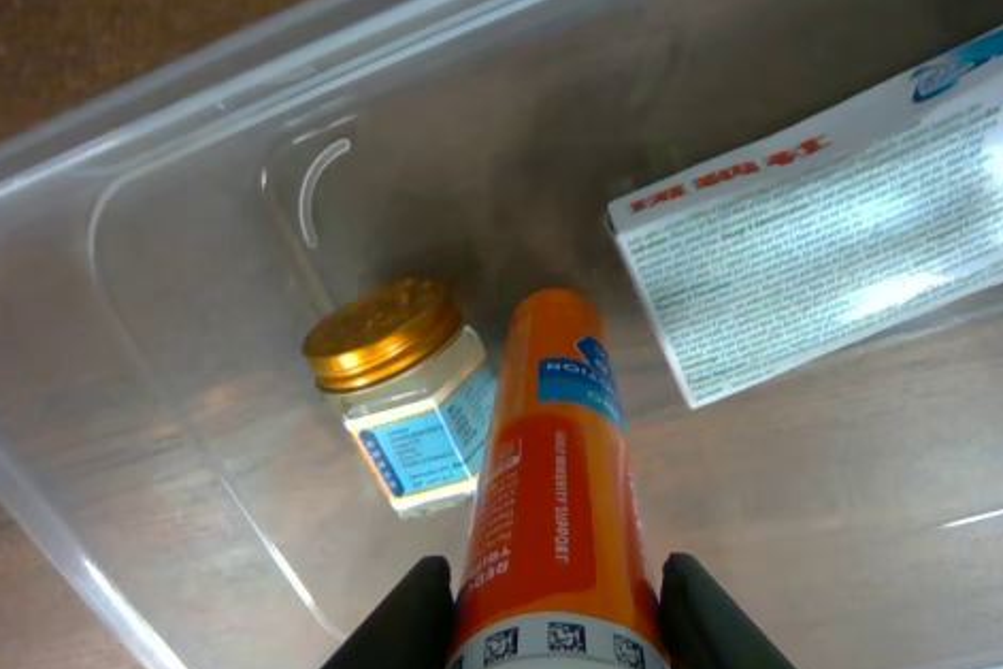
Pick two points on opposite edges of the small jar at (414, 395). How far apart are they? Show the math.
Physical span ≈ 3.7 cm
Edge pixels: (352, 434), (485, 352)
Span in the image = sqrt((485 - 352)^2 + (434 - 352)^2) = 156 px
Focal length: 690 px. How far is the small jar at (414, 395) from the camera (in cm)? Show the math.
Distance = focal length * physical span / span in the image = 690 * 3.7 / 156 = 16.4 cm
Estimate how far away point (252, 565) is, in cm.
24.0
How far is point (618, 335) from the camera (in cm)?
20.0
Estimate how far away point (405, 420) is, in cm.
16.3
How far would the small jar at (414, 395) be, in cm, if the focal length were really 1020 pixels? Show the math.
Distance = focal length * physical span / span in the image = 1020 * 3.7 / 156 = 24.2 cm
